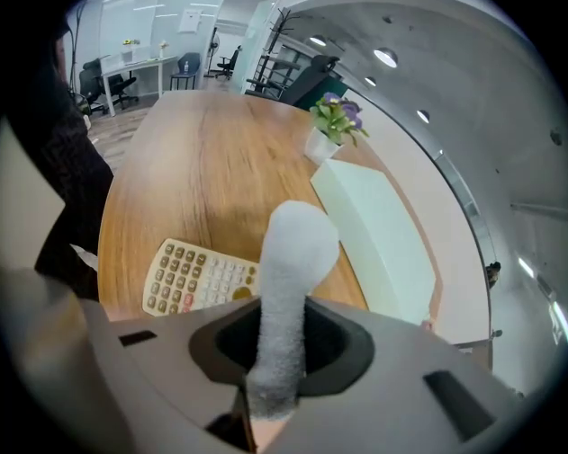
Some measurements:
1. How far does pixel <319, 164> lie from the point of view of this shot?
The photo places pixel <319, 164> at a depth of 13 inches.
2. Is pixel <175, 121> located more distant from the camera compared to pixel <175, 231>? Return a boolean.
True
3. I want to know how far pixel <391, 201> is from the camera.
In camera coordinates, pixel <391, 201> has a depth of 11 inches.
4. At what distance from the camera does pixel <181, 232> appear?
The depth of pixel <181, 232> is 6 inches.
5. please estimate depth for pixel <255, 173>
The camera sees pixel <255, 173> at a depth of 9 inches.
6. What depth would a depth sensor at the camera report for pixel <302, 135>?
The distance from the camera to pixel <302, 135> is 15 inches.
